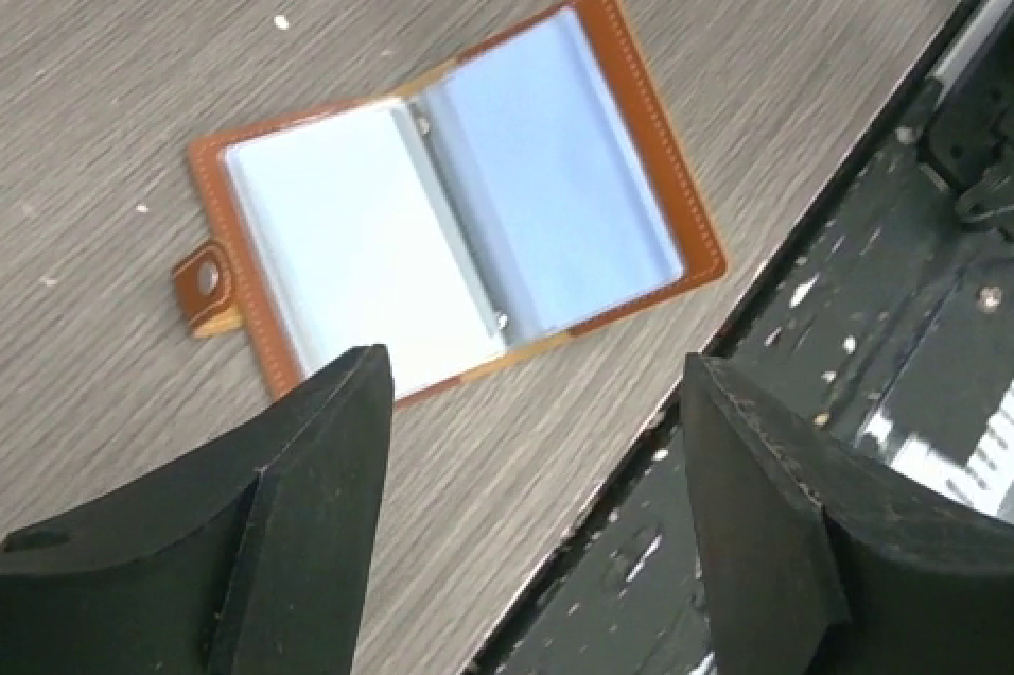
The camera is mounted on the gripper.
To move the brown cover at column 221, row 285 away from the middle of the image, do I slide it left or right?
left
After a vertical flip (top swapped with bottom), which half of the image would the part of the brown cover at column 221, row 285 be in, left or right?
left
